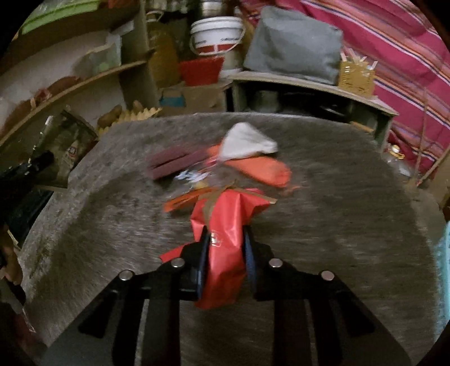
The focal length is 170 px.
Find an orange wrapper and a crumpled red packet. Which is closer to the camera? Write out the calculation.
Orange wrapper: at (264, 168), depth ≈ 23.1 cm
Crumpled red packet: at (227, 225), depth ≈ 10.3 cm
Compare the depths: 10.3 < 23.1
Answer: crumpled red packet
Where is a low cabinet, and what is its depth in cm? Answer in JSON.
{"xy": [309, 93], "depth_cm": 68.5}
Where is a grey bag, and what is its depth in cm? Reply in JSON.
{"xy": [292, 47], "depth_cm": 53.5}
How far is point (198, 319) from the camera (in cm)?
11.2
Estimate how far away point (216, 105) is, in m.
0.637
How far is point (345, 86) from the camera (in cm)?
50.0
